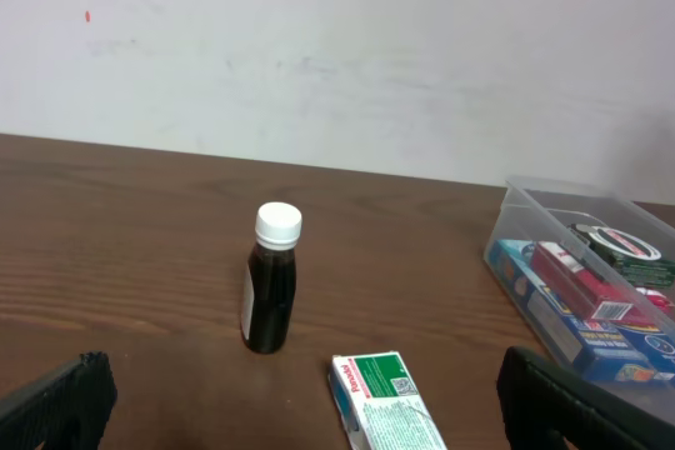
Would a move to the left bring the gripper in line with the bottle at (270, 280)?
Yes
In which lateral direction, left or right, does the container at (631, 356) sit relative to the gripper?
Right
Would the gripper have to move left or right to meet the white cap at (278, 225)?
Left
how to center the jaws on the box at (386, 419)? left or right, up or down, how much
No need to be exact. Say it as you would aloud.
Six centimetres right and fourteen centimetres down
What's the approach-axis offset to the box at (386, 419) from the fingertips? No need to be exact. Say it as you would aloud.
Ten centimetres
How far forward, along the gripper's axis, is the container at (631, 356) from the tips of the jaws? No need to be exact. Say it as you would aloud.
Seventeen centimetres
